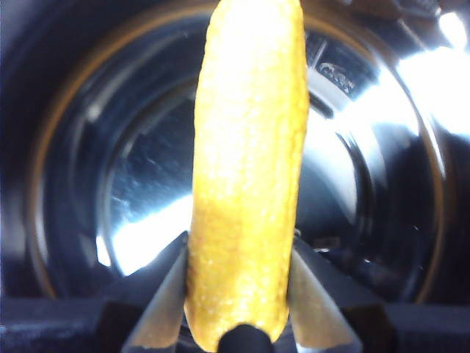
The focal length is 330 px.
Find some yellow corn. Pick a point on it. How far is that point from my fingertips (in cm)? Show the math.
Where the fingertips would meet: pixel (240, 239), depth ≈ 13.4 cm
Yellow corn: pixel (246, 184), depth ≈ 9.3 cm
Forward = object depth - fingertip depth = 9.3 - 13.4 = -4.1 cm
Right of the fingertips ≈ 0.2 cm
Down from the fingertips ≈ -2.3 cm
Straight-line distance = sqrt(forward^2 + right^2 + down^2) = sqrt((-4.1)^2 + 0.2^2 + (-2.3)^2) = 4.7 cm
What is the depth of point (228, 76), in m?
0.09
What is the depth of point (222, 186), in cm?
9.4
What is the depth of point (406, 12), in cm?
11.1
